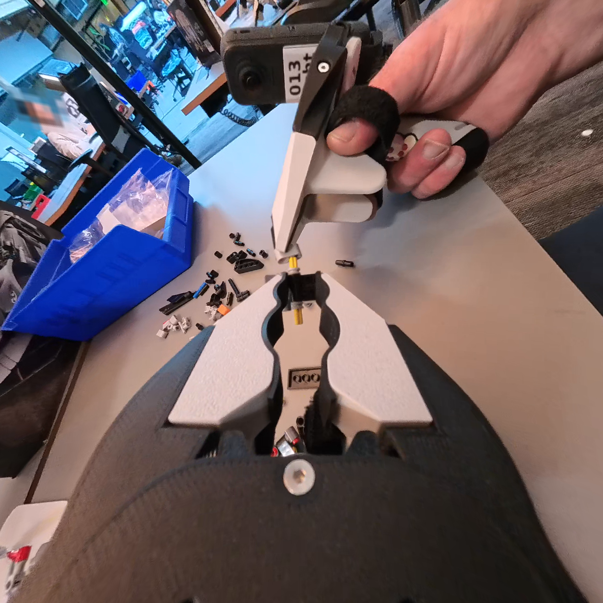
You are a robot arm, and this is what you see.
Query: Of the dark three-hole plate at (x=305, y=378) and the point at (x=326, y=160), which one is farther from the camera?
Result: The dark three-hole plate at (x=305, y=378).
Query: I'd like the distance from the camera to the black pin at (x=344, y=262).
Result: 22.1 cm.
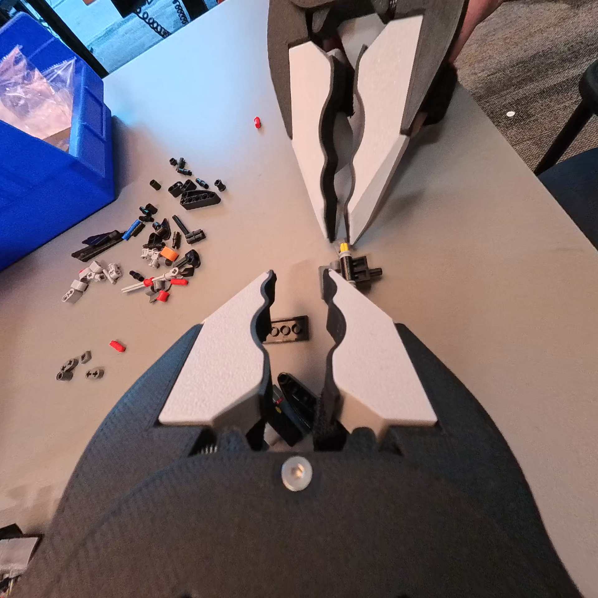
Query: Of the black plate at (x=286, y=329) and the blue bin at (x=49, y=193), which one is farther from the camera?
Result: The blue bin.
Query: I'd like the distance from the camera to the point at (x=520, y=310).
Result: 13.0 cm.
